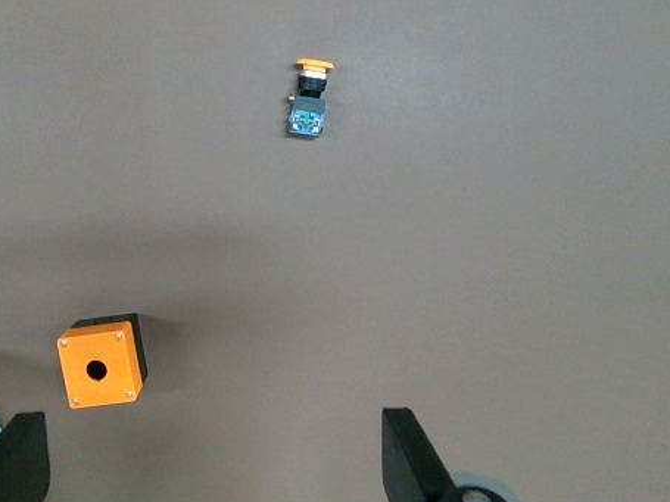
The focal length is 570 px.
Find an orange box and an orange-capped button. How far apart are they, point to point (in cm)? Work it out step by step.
Orange box: at (102, 364), depth ≈ 59.9 cm
Orange-capped button: at (307, 103), depth ≈ 58.2 cm
Offset in the image plane ≈ 34.5 cm
Depth offset = 59.9 − 58.2 = 1.7 cm
Total distance = √(offset in the image plane² + depth offset²) = √(34.5² + 1.7²) = 34.5 cm
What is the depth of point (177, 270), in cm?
63.8
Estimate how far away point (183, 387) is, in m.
0.656
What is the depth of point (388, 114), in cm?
60.9
